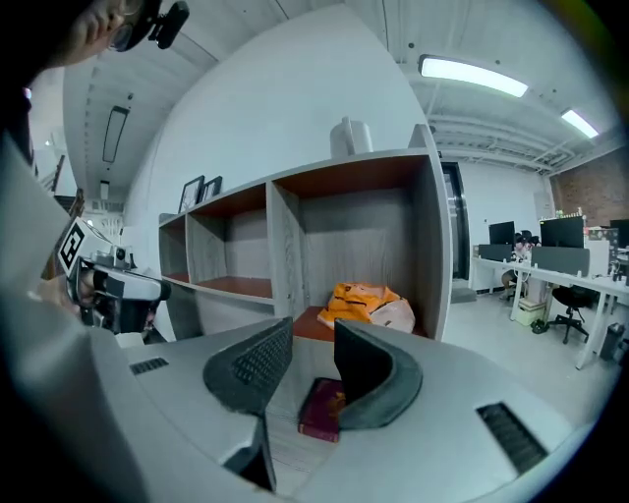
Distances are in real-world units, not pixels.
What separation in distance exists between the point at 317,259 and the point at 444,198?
0.275 m

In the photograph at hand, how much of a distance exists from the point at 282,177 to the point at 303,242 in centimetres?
16.4

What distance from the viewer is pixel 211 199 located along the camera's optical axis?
0.299m

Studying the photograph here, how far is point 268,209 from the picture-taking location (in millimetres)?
242

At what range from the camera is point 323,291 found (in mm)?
351

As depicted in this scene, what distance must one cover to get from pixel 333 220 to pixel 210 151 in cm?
64.5

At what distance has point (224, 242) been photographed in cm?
47.4

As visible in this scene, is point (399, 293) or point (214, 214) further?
point (214, 214)

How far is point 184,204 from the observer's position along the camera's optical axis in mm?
530

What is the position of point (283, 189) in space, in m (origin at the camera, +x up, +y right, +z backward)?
(0.117, -0.058, -0.274)

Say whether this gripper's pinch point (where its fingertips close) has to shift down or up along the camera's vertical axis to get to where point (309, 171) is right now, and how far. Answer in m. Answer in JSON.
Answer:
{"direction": "up", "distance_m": 0.174}

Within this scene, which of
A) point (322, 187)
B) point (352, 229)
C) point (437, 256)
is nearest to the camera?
point (437, 256)

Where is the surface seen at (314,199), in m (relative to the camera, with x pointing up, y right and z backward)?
(0.120, 0.001, -0.350)

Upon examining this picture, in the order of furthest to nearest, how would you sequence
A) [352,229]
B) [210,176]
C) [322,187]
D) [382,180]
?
[210,176] > [352,229] > [322,187] > [382,180]

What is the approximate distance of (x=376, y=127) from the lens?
0.938 ft

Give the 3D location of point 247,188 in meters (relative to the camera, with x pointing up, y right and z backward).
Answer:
(0.117, -0.127, -0.259)

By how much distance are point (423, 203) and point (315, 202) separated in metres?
0.228

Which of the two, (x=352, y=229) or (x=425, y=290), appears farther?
(x=352, y=229)

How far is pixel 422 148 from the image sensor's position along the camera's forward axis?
6.07 inches

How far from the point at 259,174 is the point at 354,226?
0.323 metres

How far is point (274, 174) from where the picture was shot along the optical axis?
0.235 meters

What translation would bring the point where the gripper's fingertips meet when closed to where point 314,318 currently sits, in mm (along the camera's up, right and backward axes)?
(-93, 8, -187)

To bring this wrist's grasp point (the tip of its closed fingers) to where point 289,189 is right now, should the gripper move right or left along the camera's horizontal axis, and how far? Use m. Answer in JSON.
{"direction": "left", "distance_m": 0.041}

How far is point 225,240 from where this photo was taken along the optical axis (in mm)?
473

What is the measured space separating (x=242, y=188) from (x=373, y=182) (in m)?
0.255

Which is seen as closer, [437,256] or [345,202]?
[437,256]

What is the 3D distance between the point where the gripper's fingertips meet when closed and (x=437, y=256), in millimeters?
195
